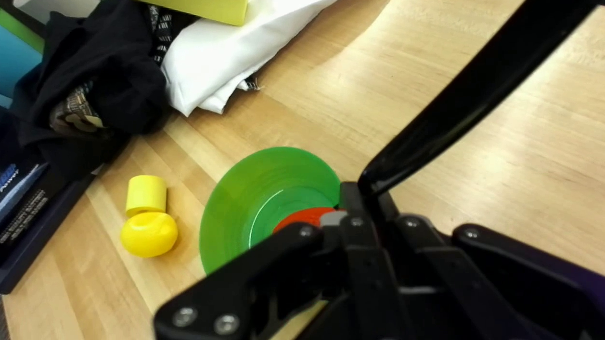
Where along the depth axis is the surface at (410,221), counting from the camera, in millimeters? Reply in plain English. The camera is 127 millimetres from the surface at (410,221).
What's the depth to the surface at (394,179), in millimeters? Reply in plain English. The camera is 133 millimetres from the surface at (394,179).
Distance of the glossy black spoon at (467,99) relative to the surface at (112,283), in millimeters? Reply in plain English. 400 millimetres or so.
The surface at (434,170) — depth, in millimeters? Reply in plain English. The camera is 264 millimetres from the surface at (434,170).
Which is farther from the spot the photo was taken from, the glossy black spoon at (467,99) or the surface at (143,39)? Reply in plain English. The surface at (143,39), it's more distant.
